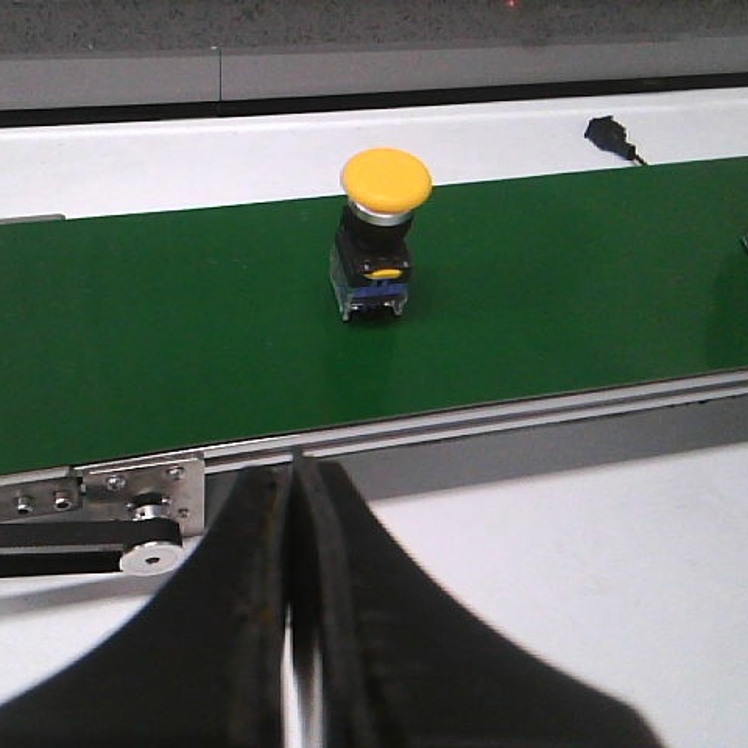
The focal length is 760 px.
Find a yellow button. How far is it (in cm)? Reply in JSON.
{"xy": [387, 179], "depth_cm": 31.1}
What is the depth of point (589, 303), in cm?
38.4
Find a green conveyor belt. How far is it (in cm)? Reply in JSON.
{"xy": [123, 335], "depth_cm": 35.3}
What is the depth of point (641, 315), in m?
0.380
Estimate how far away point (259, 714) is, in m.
0.064
